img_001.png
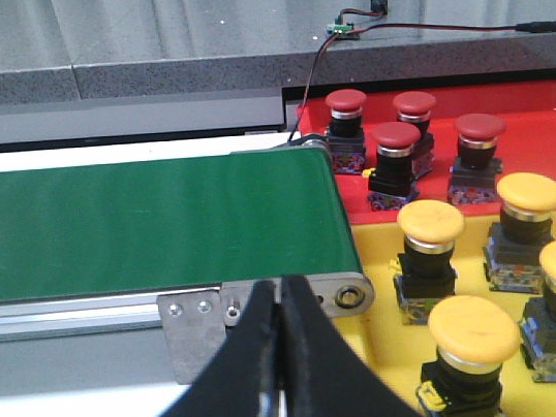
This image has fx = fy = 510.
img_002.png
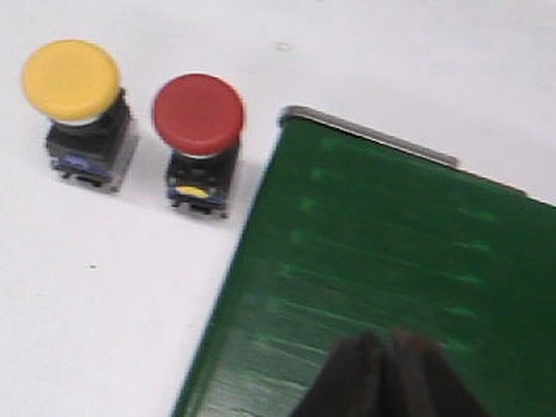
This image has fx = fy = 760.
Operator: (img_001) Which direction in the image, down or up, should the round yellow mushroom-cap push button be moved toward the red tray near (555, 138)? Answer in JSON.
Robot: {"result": "up"}
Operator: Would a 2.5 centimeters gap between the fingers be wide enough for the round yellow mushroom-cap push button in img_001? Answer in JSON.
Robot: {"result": false}
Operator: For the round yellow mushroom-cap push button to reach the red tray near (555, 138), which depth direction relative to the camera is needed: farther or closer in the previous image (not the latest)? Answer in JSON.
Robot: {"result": "farther"}
